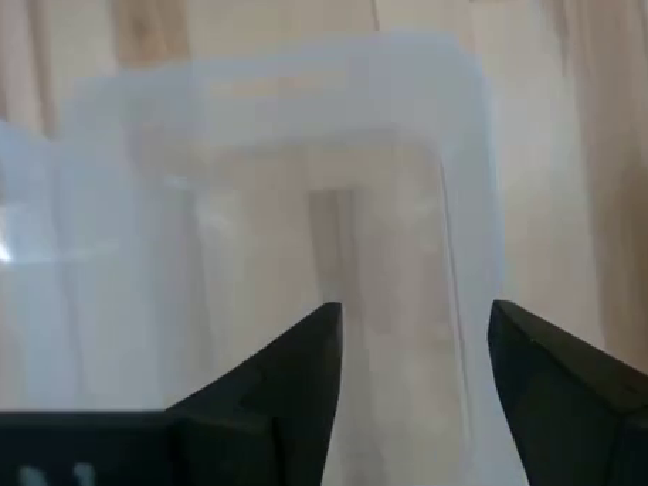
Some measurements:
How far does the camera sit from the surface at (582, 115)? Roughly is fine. 0.21 m
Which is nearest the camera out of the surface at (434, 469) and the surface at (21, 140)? the surface at (434, 469)
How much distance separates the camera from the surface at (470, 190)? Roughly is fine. 0.22 m
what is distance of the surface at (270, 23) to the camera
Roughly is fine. 0.24 m
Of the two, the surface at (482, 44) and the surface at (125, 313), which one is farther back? the surface at (125, 313)
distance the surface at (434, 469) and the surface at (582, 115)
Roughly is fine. 0.19 m
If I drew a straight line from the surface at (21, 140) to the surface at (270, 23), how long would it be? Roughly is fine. 0.15 m
